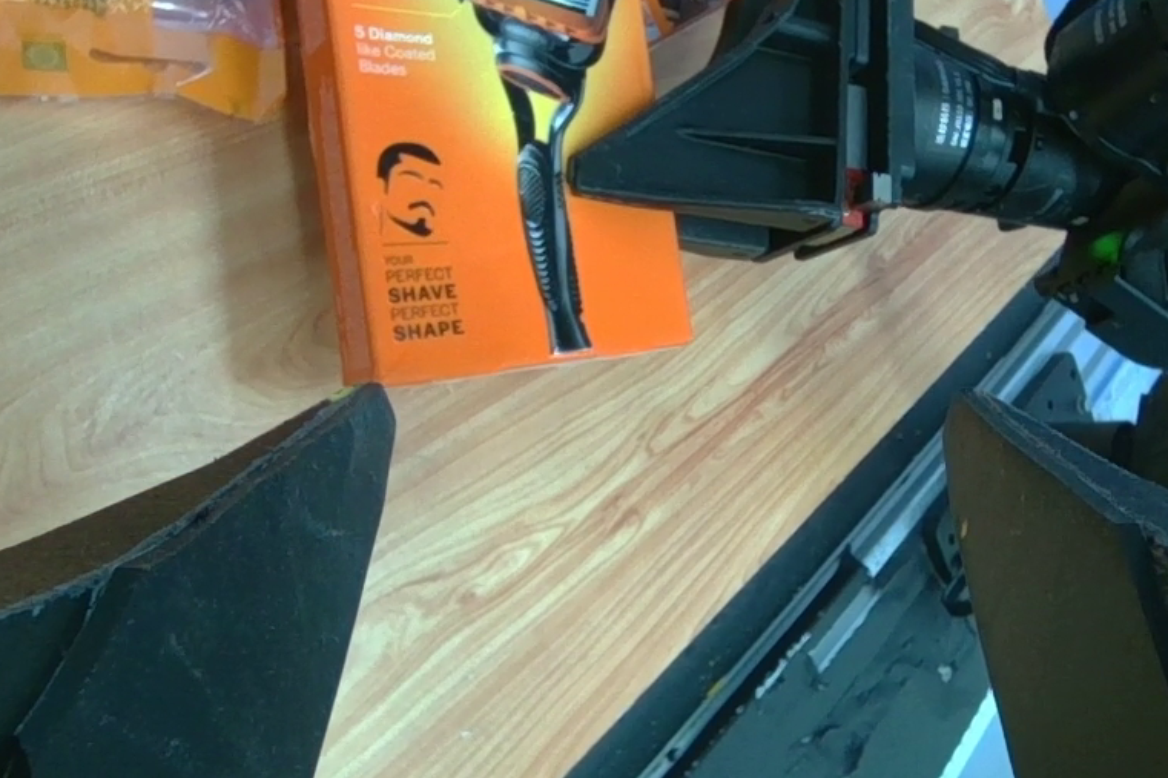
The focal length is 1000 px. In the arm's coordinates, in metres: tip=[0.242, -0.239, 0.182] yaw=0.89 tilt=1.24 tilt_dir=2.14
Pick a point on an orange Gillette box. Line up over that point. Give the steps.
Orange Gillette box: pixel (485, 72)
Where the gripper would land: (233, 460)
Offset right in the image: about 0.040 m
Offset up in the image: about 0.111 m
Image right, in the arm's axes = (cos(yaw), sin(yaw)) = (cos(0.89), sin(0.89)) = (0.629, 0.777)
Image up, in the arm's axes = (-sin(yaw), cos(yaw)) = (-0.777, 0.629)
Move = offset right * image right + offset up * image up = 0.040 * (0.629, 0.777) + 0.111 * (-0.777, 0.629) = (-0.061, 0.101) m
Goal = tip + move = (0.242, -0.239) + (-0.061, 0.101) = (0.181, -0.138) m
Distance to move = sqrt((-0.061)^2 + 0.101^2) = 0.118 m
Already lined up (within 0.02 m)? 0.118 >= 0.02, so no
